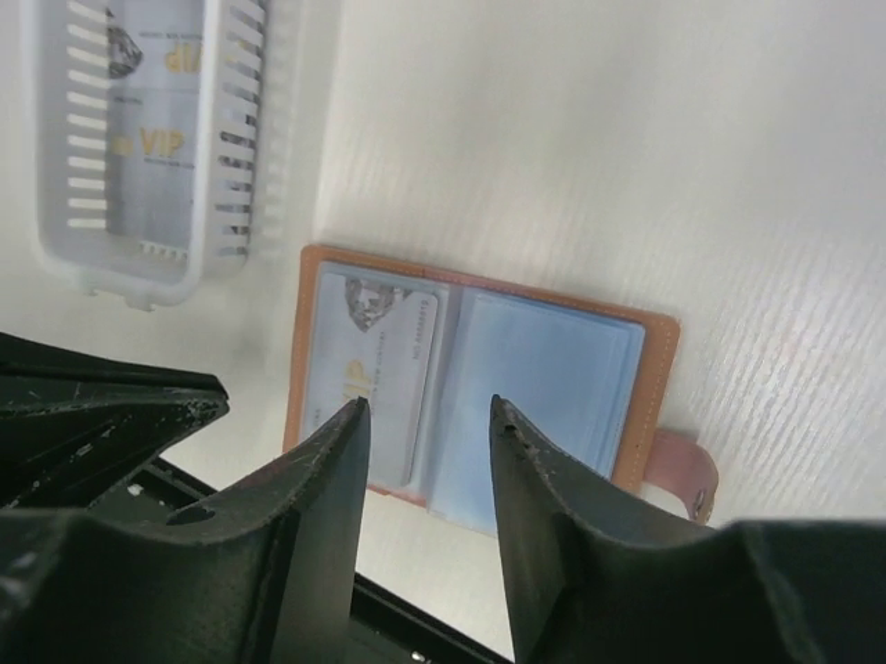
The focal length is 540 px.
Operator: hey, could you tell me where the credit card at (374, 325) is compared to the gripper's fingertips? i'd like x, y, z in centimeters, with the camera's axes being x right, y down, z forward.
Robot: (-2.5, -2.5, 8.2)
